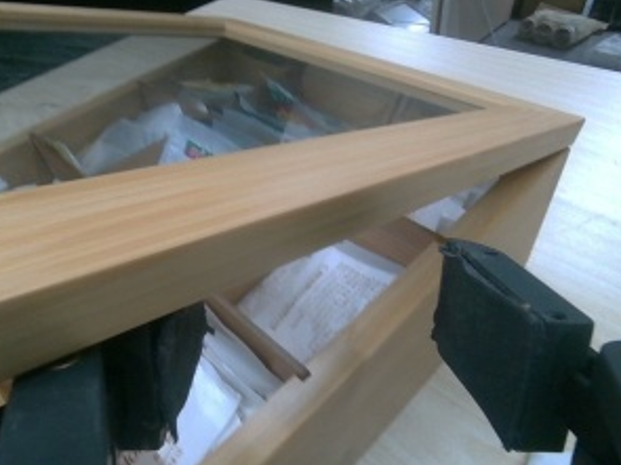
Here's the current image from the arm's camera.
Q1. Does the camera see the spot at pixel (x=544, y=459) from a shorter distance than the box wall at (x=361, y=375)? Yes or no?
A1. no

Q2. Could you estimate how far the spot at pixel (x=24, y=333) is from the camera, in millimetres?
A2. roughly 55 millimetres

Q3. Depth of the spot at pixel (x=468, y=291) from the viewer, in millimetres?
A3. roughly 88 millimetres

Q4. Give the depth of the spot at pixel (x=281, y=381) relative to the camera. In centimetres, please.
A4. roughly 14.3 centimetres

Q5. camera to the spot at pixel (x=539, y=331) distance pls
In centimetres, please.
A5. roughly 7.1 centimetres

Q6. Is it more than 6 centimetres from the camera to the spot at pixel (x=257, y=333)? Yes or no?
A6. yes

